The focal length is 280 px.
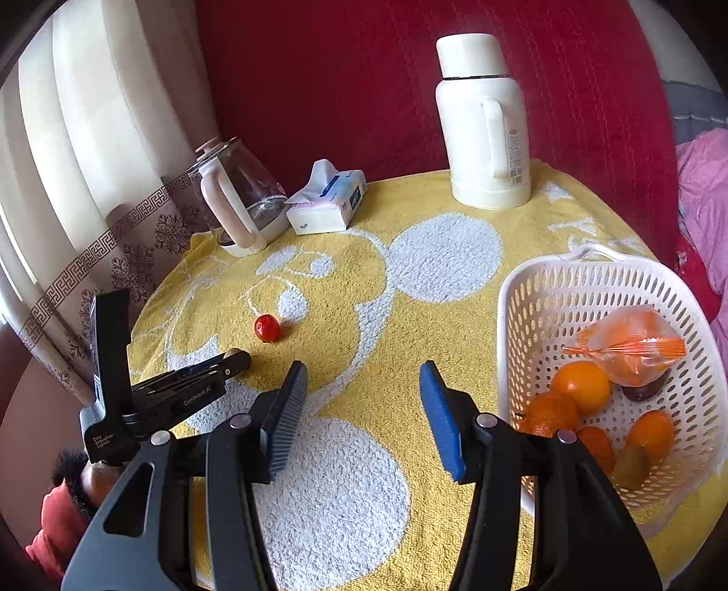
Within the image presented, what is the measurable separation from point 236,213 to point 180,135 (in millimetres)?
692

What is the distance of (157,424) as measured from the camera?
0.131 m

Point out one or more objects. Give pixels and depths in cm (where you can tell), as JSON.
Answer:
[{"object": "white basket", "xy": [514, 318], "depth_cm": 16.2}, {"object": "kiwi", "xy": [630, 466]}, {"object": "bagged fruit", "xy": [632, 346]}, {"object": "tomato", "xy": [267, 328], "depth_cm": 27.4}]

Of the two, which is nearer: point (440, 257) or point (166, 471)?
point (166, 471)

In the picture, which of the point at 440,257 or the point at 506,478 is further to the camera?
the point at 440,257

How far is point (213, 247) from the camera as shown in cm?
50.9

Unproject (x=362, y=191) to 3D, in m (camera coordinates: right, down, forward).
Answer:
(0.003, -0.183, 0.455)

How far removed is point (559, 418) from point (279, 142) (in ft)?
3.543

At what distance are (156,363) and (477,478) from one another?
406mm

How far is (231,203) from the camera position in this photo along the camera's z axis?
35.1 cm

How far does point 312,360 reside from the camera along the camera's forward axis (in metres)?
0.252

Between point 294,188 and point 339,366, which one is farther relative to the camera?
point 294,188

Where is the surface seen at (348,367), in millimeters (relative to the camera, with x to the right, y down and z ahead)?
(-11, 59, 236)

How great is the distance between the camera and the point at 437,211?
0.372m

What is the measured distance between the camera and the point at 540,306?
0.559 feet

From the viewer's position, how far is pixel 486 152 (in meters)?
0.288

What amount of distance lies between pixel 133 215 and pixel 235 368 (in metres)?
0.723

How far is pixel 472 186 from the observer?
13.36 inches
